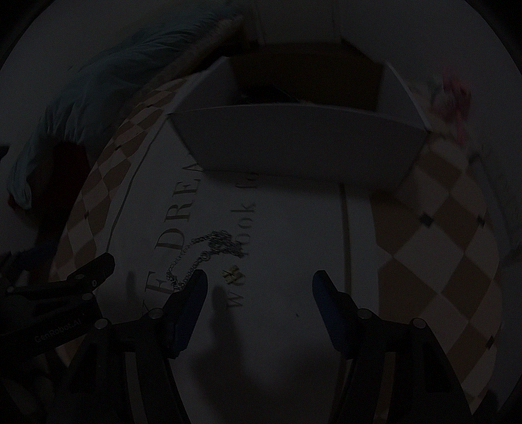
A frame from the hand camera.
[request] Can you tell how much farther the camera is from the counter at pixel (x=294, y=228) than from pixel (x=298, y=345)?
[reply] 36 mm
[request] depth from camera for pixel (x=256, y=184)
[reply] 168 mm
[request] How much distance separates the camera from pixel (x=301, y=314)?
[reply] 117 mm
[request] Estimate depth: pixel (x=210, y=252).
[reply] 147 mm
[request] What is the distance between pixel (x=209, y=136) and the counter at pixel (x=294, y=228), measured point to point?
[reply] 94 mm
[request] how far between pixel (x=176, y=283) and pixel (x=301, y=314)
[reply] 95 mm
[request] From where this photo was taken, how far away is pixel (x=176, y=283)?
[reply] 141 mm
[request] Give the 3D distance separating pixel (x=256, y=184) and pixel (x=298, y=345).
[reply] 127 mm
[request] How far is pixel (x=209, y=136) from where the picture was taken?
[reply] 139 mm
